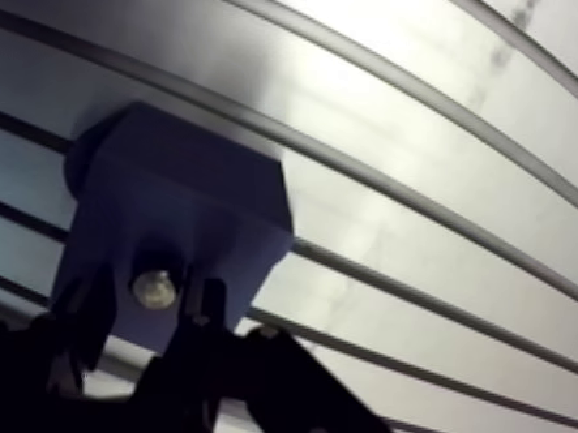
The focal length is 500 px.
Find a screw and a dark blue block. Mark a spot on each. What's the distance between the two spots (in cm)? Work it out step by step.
Screw: pixel (154, 290), depth ≈ 17.4 cm
Dark blue block: pixel (178, 192), depth ≈ 16.7 cm
Offset across the image ≈ 3.5 cm
Depth offset = 17.4 − 16.7 = 0.7 cm
Distance = √(offset across the image² + depth offset²) = √(3.5² + 0.7²) = 3.6 cm
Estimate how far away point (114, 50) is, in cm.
21.0
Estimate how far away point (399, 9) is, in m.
0.199
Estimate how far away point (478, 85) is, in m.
0.213
